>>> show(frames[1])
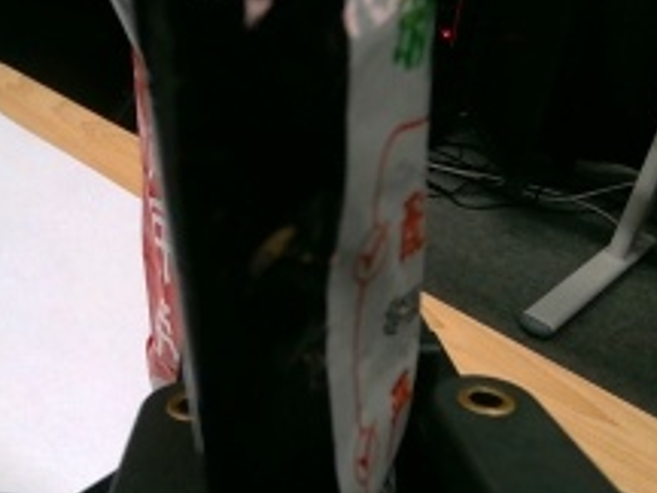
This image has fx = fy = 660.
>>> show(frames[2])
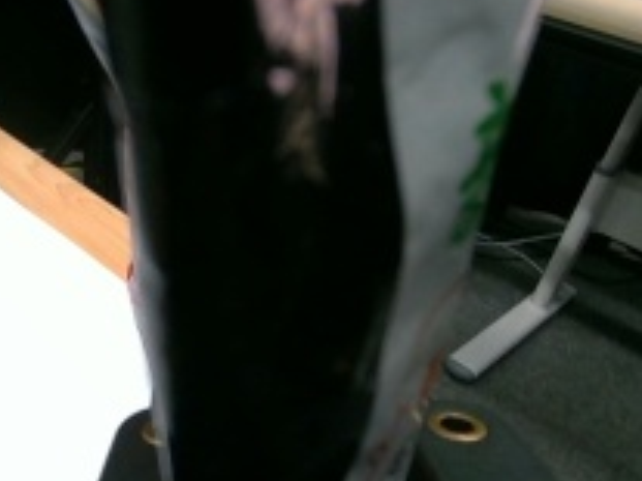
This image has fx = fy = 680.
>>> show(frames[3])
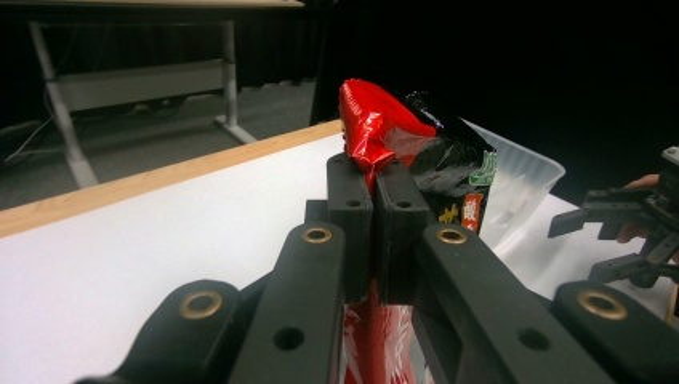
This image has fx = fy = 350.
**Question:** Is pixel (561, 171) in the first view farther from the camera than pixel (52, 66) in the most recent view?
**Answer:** yes

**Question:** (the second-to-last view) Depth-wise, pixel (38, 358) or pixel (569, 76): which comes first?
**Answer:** pixel (38, 358)

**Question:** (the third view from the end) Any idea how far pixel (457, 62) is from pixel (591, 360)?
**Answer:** 0.98 meters

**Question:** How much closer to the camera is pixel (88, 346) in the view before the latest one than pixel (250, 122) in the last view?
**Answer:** 1.68 meters

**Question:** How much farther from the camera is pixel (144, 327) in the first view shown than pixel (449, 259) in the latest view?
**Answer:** 0.25 meters

